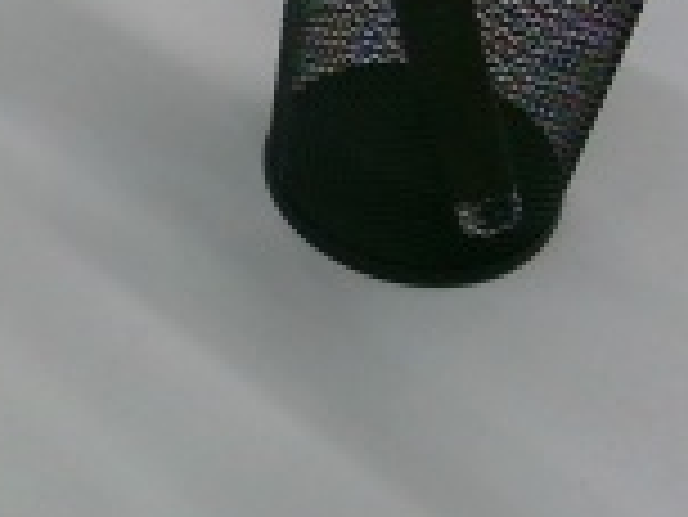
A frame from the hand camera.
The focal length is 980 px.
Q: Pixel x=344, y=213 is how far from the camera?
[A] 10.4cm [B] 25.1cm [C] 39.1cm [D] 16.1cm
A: B
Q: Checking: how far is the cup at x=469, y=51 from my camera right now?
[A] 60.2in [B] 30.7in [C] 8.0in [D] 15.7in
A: C
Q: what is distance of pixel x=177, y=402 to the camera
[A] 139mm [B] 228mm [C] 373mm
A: B
